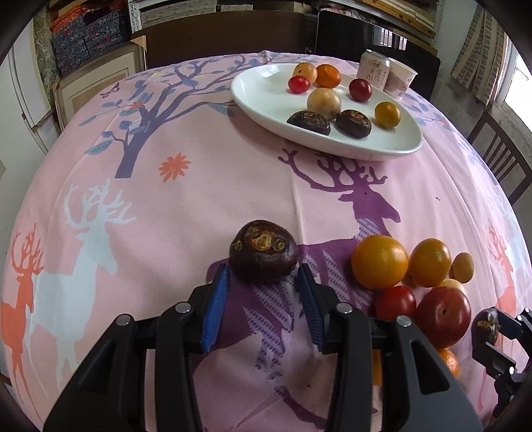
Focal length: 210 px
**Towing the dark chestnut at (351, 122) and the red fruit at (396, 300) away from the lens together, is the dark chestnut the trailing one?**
no

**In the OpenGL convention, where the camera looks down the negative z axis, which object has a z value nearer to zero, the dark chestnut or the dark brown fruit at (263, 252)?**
the dark brown fruit

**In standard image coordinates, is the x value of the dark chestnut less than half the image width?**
no

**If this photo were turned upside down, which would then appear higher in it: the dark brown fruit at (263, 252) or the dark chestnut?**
the dark brown fruit

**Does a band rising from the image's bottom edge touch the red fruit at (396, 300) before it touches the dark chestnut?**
yes

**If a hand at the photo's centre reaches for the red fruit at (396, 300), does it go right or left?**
right

